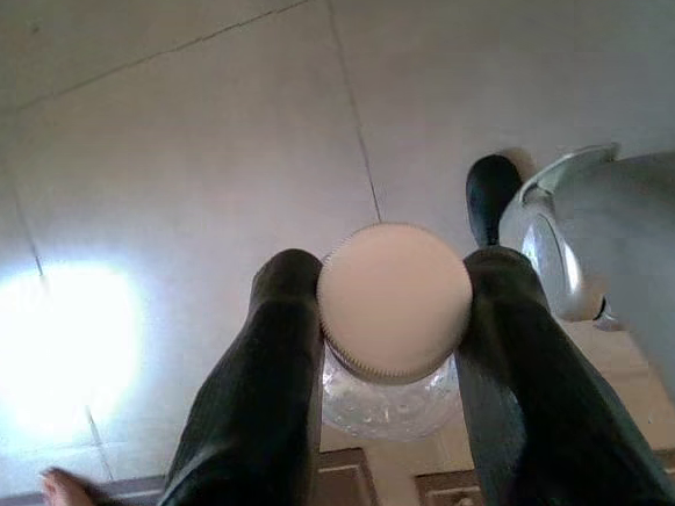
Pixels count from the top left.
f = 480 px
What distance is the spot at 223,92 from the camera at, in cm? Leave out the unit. 68.1
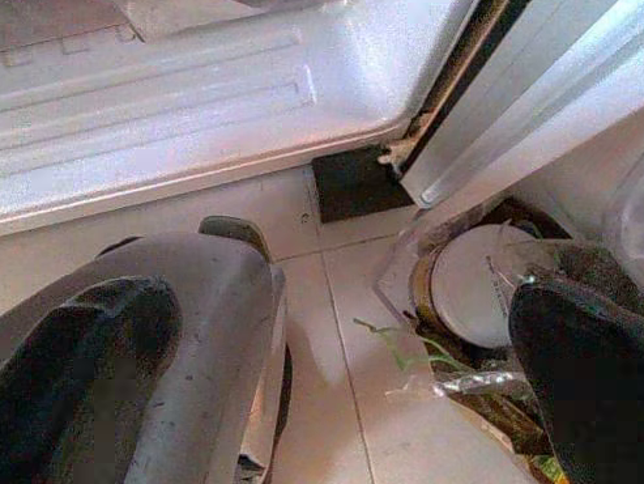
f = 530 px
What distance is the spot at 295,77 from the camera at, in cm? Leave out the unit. 45.9
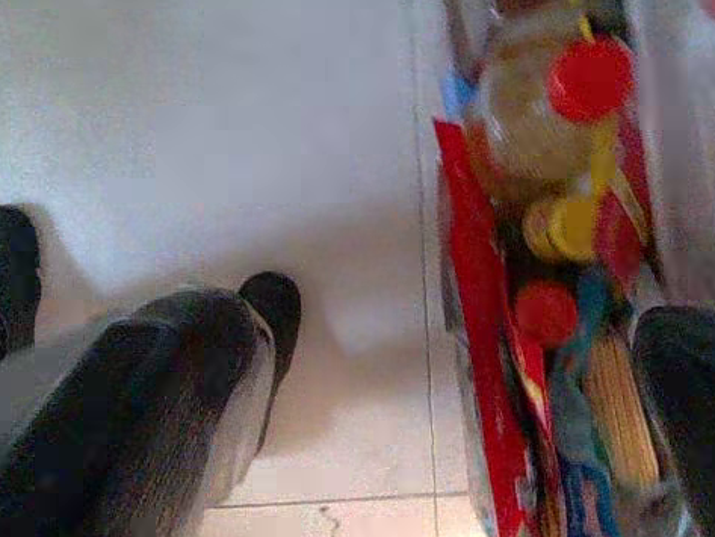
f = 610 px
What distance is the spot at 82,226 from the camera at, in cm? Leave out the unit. 66.3
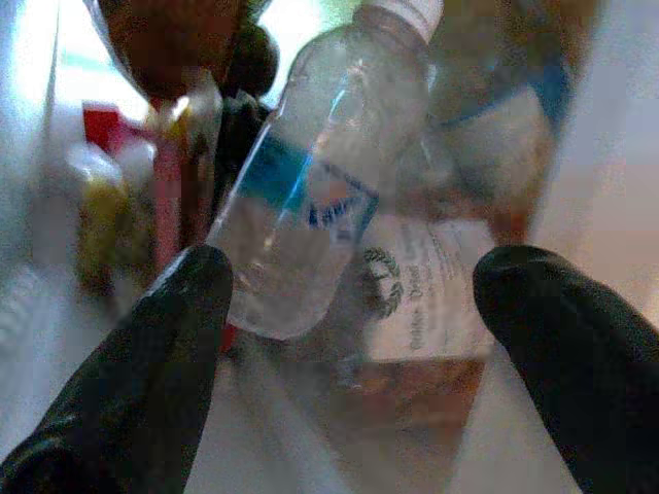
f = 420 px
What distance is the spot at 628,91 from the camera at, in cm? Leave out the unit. 9.0
